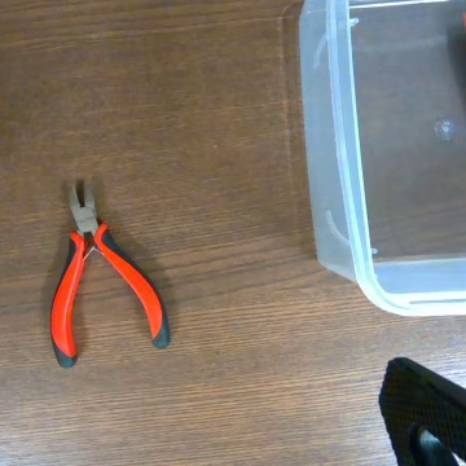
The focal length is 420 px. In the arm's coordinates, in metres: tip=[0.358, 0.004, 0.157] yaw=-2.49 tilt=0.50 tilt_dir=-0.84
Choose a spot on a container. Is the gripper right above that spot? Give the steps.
Container: at (460, 237)
Going straight down, the gripper lands at: (196, 299)
Gap right in the picture ≈ 0.163 m
Gap up in the picture ≈ 0.040 m
Picture right, in the arm's axes = (cos(yaw), sin(yaw)) = (cos(-2.49), sin(-2.49)) = (-0.795, -0.606)
Picture up, in the arm's axes = (-sin(yaw), cos(yaw)) = (0.606, -0.795)
Move = gap right × picture right + gap up × picture up = 0.163 × (-0.795, -0.606) + 0.040 × (0.606, -0.795) = (-0.105, -0.131) m
Target = tip + move = (0.358, 0.004) + (-0.105, -0.131) = (0.253, -0.127) m
Distance to move = √((-0.105)² + (-0.131)²) = 0.168 m
Lined up (within 0.02 m)? 0.168 ≥ 0.02, so no
